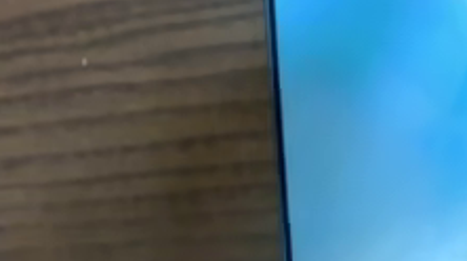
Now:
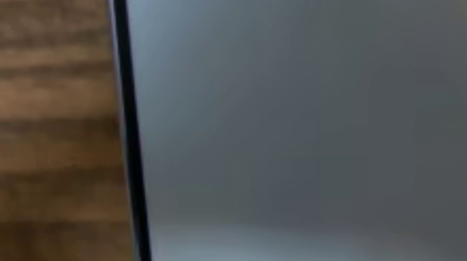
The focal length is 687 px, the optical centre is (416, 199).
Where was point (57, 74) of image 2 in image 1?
[231, 20]
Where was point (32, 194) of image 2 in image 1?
[214, 87]
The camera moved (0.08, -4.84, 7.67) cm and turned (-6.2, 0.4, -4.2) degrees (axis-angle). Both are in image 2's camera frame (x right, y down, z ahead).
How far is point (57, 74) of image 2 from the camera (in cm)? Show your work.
Same point in image 1: (231, 20)
Lens distortion: small
Without the rotation = (231, 20) rotated by (6.2, -0.4, 4.2) degrees = (236, -76)
Parallax in x = 236 − 57 = 179 px
Pixels from centre = 236 − 416 = -180 px
Depth = (focal length × move right − pixels from centre × move ahead) / parallax = (687 × 0.08 − (-180) × 7.67) / 179 = (54.96 − (-1380.6)) / 179 = 1435.56 / 179 = 8.0 cm
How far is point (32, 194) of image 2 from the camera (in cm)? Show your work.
Same point in image 1: (214, 87)
Lens distortion: small
Without the rotation = (214, 87) rotated by (6.2, -0.4, 4.2) degrees = (215, -7)
Parallax in y = -7 − 194 = -201 px
Pixels from centre = -7 − 199 = -206 px
Depth = (focal length × move down − pixels from centre × move ahead) / parallax = (687 × (-4.84) − (-206) × 7.67) / (-201) = (-3325.08 − (-1580.02)) / (-201) = -1745.06 / (-201) = 8.7 cm
